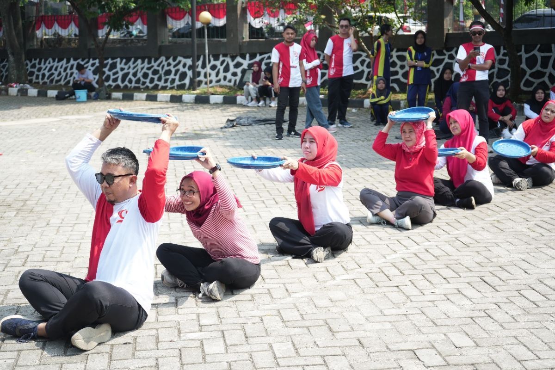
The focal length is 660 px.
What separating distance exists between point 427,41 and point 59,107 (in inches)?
414

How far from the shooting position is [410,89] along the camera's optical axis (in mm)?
13883

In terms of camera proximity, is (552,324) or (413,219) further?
(413,219)

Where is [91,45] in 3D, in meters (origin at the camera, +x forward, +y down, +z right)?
(25.02, -5.27, -7.01)

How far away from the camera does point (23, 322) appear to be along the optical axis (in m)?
4.30

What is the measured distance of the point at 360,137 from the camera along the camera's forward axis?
12711 millimetres

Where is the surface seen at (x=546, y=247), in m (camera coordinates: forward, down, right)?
(6.16, 0.58, 2.49)

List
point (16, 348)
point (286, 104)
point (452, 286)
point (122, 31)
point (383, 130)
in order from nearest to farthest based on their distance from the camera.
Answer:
point (16, 348) → point (452, 286) → point (383, 130) → point (286, 104) → point (122, 31)

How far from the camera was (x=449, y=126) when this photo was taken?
783 cm

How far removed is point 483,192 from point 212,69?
50.3ft

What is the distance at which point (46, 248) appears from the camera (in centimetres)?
628

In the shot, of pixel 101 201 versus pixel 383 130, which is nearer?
pixel 101 201

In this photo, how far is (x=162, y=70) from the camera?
75.6ft

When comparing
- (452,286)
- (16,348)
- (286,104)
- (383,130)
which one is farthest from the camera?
(286,104)

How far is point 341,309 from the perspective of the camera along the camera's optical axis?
4.79m

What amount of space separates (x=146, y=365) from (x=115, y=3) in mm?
18592

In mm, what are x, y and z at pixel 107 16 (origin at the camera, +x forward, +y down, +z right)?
(22922, -5814, -5878)

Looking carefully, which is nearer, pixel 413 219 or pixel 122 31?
pixel 413 219

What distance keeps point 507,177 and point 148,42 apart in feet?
56.1

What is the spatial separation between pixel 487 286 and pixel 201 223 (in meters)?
2.28

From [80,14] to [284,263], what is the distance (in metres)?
18.2

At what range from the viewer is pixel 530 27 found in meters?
15.4

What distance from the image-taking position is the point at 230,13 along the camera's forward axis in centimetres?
2098
